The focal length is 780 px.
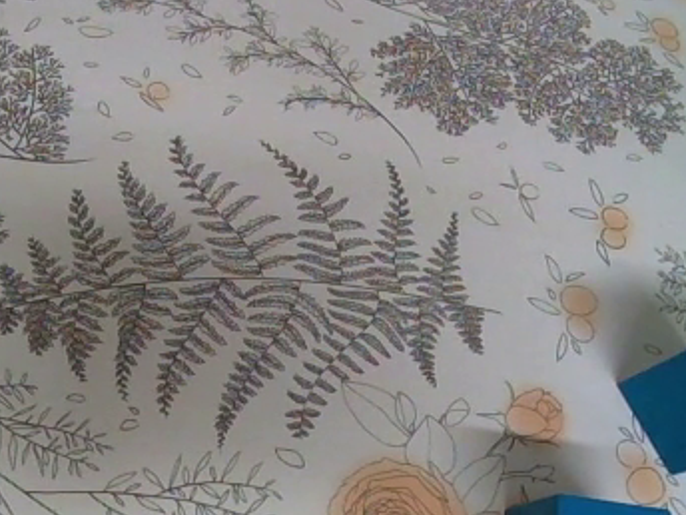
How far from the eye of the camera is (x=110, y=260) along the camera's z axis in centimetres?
23.2

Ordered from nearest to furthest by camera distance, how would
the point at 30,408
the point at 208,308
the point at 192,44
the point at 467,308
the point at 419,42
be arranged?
the point at 30,408 < the point at 208,308 < the point at 467,308 < the point at 192,44 < the point at 419,42

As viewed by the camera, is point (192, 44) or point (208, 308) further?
point (192, 44)

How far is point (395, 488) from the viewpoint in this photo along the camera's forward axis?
223mm

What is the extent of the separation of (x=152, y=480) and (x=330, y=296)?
0.255 feet

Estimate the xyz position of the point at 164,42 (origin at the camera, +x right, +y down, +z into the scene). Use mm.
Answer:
(-63, -75, 271)

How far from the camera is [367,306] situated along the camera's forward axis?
24.6 cm

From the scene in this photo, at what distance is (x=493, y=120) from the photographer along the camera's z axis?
0.29m

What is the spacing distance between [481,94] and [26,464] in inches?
7.87

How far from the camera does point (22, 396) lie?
20.9 cm

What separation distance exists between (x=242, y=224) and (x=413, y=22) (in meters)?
0.11

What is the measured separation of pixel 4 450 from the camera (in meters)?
0.20

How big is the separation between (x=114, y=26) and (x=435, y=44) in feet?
0.39

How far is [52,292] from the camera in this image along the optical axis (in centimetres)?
22.4

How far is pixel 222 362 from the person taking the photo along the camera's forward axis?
0.744 feet

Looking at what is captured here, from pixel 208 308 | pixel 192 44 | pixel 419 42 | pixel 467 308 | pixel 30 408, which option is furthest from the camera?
pixel 419 42

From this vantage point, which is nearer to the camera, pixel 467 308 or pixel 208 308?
pixel 208 308

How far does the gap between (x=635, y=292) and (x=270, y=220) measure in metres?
0.12

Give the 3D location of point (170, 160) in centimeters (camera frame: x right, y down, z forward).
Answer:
(-5.7, -3.1, 25.2)

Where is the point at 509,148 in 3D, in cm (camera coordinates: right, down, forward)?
(5.8, -3.8, 28.5)

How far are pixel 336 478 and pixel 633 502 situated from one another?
9.2 centimetres

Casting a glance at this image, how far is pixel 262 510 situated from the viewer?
0.21 m

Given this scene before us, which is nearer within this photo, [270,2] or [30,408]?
[30,408]
